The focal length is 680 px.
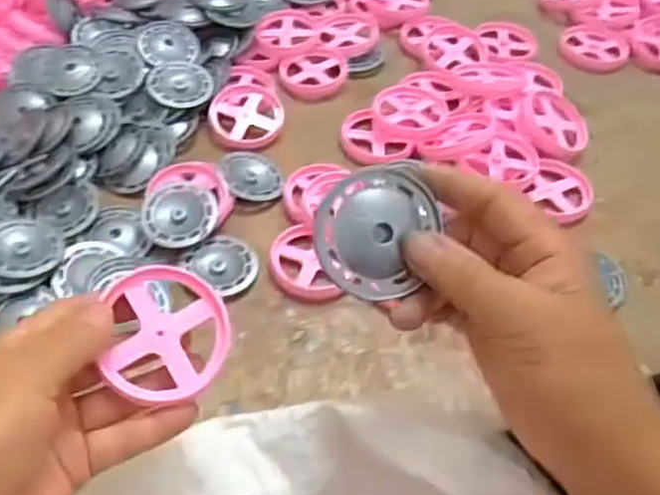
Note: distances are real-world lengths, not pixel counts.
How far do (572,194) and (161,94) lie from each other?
0.358m

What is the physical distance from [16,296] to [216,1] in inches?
15.05

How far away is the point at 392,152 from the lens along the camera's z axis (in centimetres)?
60.3

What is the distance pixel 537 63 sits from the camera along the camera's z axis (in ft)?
2.297

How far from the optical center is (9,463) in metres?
0.228

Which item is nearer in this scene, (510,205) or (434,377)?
(510,205)

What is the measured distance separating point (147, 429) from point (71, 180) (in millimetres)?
302

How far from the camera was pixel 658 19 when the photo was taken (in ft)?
2.498

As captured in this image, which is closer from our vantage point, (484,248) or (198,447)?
(484,248)

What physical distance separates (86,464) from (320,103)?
1.452 feet

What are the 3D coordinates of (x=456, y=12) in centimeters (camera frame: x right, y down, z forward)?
(13.6, -25.9, 77.0)

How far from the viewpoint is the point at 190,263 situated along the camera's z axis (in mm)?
497

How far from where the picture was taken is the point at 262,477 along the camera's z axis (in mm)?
357

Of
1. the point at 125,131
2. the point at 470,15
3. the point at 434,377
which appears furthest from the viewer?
the point at 470,15

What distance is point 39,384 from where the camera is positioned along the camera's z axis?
0.802ft

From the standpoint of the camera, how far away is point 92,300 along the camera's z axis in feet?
0.974

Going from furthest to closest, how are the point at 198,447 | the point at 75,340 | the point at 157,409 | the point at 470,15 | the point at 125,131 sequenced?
the point at 470,15 → the point at 125,131 → the point at 198,447 → the point at 157,409 → the point at 75,340

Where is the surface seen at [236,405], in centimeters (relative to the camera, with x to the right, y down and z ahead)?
(-6.0, 10.0, 42.8)

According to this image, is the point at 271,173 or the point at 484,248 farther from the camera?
the point at 271,173

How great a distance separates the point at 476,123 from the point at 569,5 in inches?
10.77

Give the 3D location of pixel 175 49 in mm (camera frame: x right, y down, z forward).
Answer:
(-146, -188, 628)

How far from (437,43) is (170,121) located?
288 millimetres

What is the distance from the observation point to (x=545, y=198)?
22.88 inches
